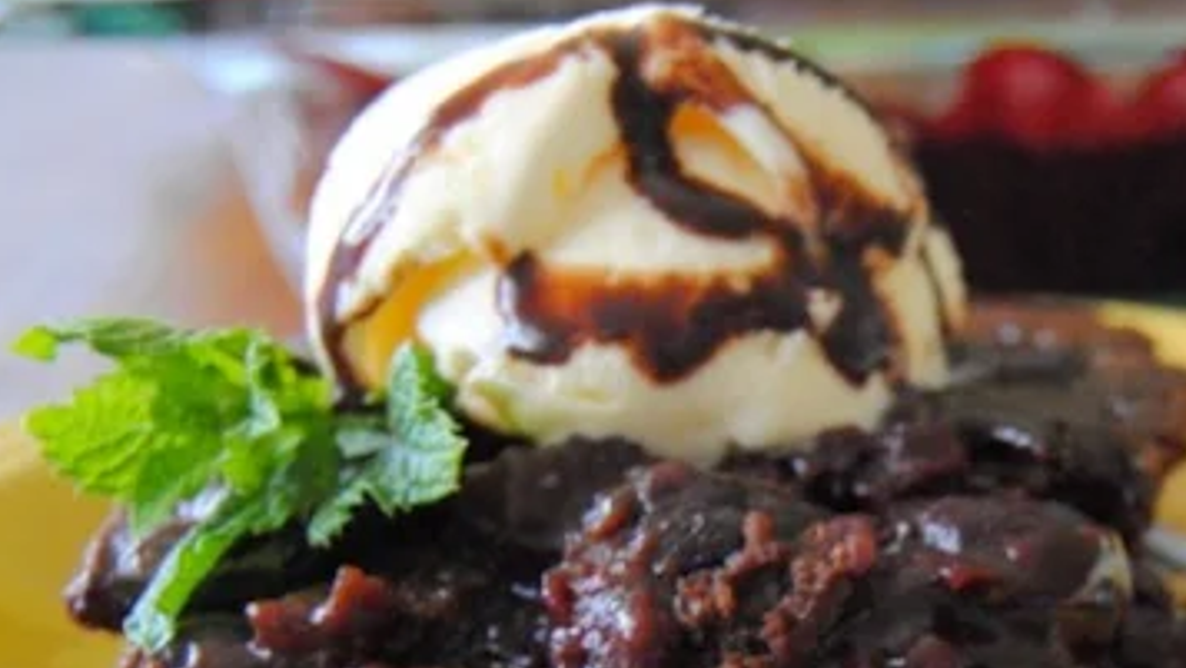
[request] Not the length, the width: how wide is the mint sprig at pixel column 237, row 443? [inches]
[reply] 1.7
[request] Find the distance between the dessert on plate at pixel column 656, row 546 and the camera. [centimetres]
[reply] 29.6
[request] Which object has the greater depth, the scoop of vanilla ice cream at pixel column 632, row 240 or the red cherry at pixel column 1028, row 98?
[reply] red cherry
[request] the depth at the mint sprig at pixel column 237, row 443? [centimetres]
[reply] 31.1
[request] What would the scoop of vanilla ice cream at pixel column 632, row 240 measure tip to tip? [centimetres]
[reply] 6.6
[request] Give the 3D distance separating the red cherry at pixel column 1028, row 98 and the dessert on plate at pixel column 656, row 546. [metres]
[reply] 0.203
